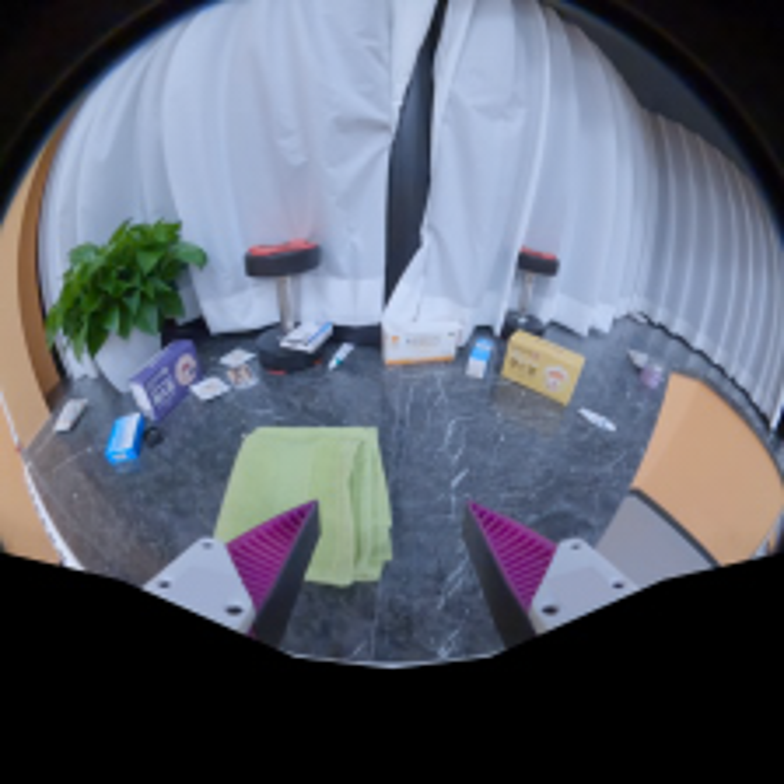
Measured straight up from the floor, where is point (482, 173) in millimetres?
It's 439 mm up.
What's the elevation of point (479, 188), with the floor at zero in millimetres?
It's 402 mm up.
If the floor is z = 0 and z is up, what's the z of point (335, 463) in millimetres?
Its height is 80 mm.
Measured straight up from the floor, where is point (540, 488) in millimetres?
It's 0 mm up.
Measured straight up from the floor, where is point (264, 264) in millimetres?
It's 238 mm up.
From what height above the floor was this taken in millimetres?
The camera is at 348 mm.
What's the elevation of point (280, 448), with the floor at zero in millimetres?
It's 67 mm up.
